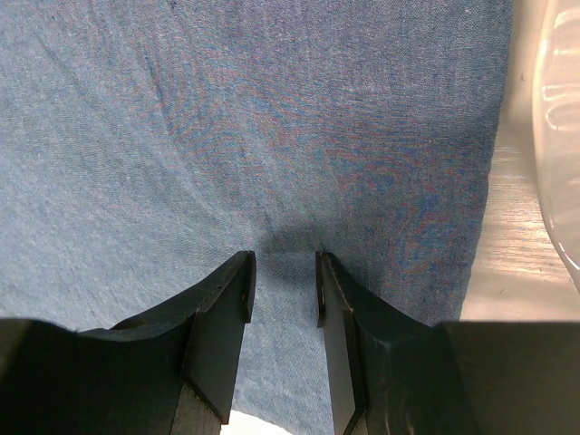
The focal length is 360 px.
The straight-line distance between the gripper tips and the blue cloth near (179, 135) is 2.7 inches.
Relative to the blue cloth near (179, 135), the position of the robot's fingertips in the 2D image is lower.
